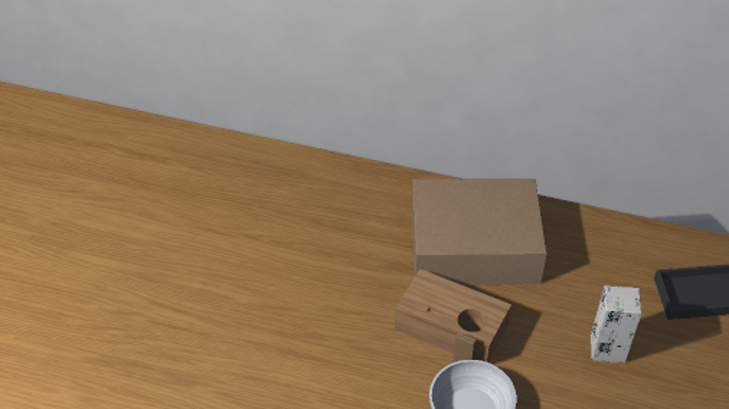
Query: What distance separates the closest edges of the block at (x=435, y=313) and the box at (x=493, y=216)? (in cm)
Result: Approximately 0.7 cm
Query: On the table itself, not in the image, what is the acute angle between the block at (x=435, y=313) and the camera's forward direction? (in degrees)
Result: Approximately 62°
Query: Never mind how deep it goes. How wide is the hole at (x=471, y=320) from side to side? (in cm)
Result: Approximately 3.2 cm
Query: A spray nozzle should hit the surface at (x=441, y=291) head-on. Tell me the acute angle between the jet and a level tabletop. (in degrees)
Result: Approximately 90°
